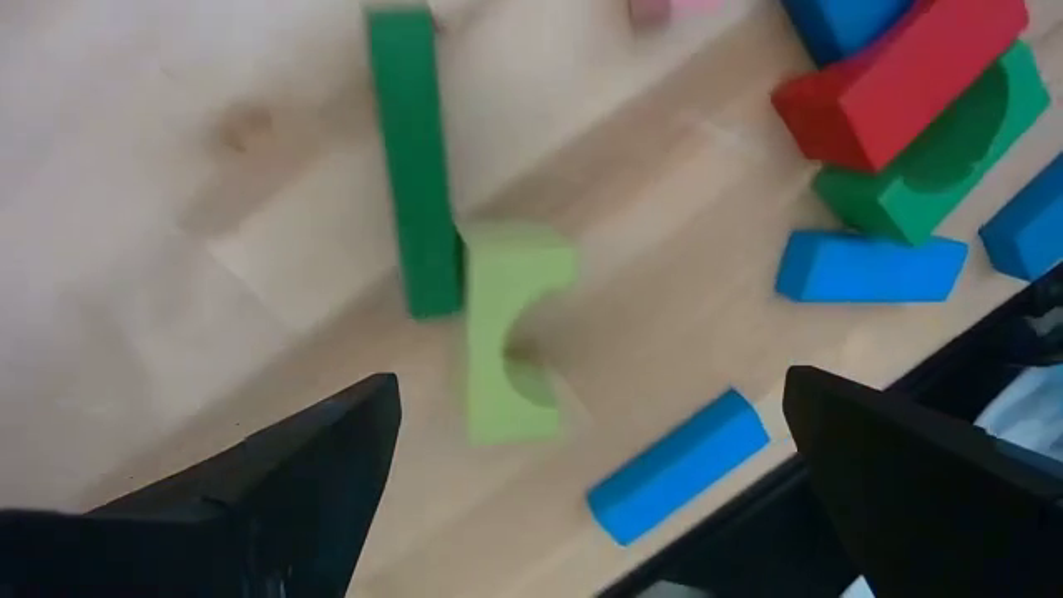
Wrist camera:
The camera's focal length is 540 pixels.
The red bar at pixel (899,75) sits 14.7 centimeters from the camera.
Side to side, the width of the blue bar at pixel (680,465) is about 2.7 centimeters.
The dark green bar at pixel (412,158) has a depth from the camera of 12.6 centimeters.
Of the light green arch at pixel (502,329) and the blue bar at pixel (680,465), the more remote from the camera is the blue bar.
